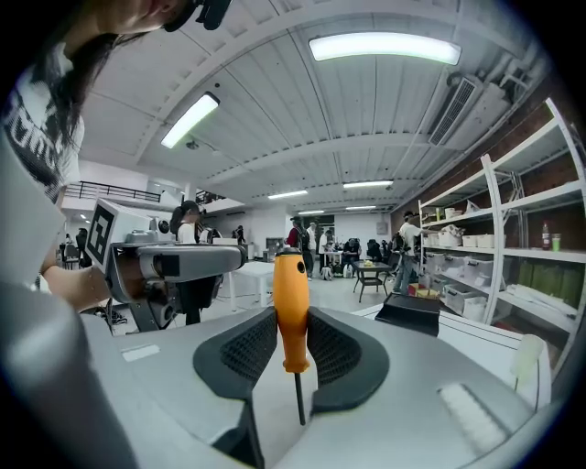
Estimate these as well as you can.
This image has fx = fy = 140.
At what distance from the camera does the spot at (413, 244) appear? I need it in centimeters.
roughly 220.9 cm
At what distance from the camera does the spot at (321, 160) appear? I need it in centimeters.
roughly 281.6 cm
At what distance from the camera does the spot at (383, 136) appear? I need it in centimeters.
roughly 178.0 cm
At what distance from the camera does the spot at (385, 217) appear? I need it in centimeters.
roughly 521.3 cm
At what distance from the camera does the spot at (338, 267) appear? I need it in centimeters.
roughly 415.7 cm
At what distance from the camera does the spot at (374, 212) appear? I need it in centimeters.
roughly 530.7 cm
